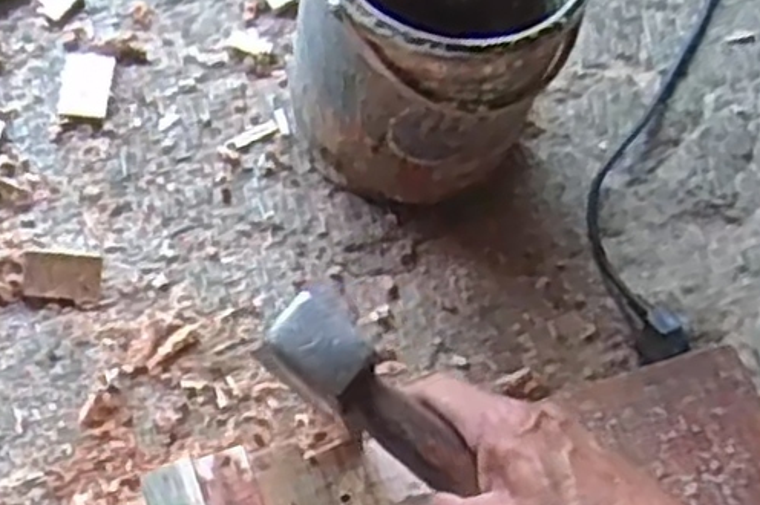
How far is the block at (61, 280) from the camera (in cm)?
75.0
